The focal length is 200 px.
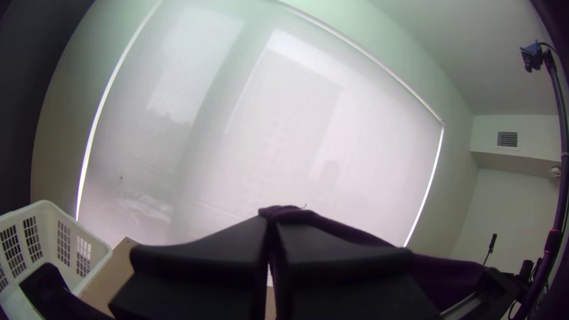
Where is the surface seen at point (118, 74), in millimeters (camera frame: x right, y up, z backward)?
(-698, 411, -686)

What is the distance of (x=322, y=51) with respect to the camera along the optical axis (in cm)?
84.9

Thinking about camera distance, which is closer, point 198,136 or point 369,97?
point 198,136

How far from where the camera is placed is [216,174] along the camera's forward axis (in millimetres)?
806

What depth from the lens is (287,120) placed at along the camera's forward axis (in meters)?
0.844

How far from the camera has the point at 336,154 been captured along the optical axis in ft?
2.949

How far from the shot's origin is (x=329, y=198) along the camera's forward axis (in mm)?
909

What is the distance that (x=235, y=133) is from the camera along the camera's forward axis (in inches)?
31.80

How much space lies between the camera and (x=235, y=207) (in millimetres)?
829

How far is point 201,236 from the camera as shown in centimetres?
80.7

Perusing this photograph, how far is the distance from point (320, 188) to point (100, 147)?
1.040 m

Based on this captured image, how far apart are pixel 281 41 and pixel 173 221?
92.6 centimetres

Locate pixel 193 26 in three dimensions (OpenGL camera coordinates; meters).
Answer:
(-0.350, 0.625, -0.733)

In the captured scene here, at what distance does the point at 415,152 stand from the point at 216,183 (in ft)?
3.656

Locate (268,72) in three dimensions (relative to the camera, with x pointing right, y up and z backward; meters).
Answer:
(-0.009, 0.390, -0.812)

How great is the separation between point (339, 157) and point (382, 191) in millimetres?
338

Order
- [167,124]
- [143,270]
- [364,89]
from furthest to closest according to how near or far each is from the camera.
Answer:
[364,89]
[167,124]
[143,270]

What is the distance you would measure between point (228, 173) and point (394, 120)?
90.5cm

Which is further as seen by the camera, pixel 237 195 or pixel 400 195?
pixel 400 195

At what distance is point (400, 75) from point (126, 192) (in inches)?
61.14

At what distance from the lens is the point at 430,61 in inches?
39.10

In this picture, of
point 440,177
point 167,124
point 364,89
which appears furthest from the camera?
point 440,177

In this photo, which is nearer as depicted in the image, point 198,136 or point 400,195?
point 198,136
